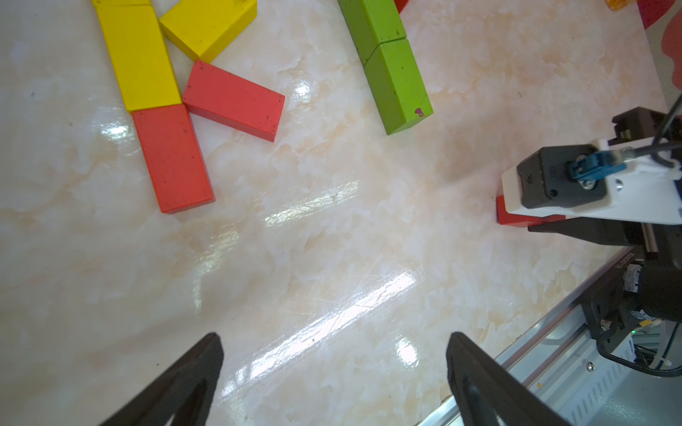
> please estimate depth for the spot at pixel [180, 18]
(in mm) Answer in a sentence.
The spot at pixel [180, 18] has a depth from the camera of 153 millimetres.
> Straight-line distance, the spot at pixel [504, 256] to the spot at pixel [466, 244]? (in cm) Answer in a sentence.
The segment joining the spot at pixel [504, 256] and the spot at pixel [466, 244] has a length of 5.0 centimetres.
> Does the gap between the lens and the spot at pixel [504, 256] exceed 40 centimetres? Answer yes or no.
No
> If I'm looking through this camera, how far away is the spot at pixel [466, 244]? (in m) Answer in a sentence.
From the lens, the spot at pixel [466, 244] is about 0.233 metres away.
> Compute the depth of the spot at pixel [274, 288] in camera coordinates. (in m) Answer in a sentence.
The camera is separated from the spot at pixel [274, 288] by 0.174 metres.
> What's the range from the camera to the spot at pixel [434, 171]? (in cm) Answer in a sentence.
Measured from the camera, the spot at pixel [434, 171] is 22.6 centimetres away.
